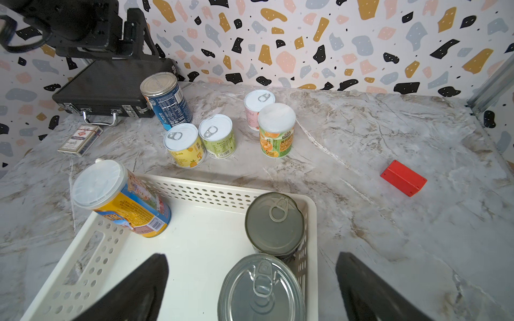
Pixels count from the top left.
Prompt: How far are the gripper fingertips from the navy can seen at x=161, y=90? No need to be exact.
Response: 419 millimeters.

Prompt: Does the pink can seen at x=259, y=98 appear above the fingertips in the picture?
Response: Yes.

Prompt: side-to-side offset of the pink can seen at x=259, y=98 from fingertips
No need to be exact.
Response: Right 12 millimeters.

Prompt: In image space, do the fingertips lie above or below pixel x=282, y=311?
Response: Above.

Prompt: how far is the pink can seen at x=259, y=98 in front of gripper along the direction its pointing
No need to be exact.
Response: 390 millimeters.

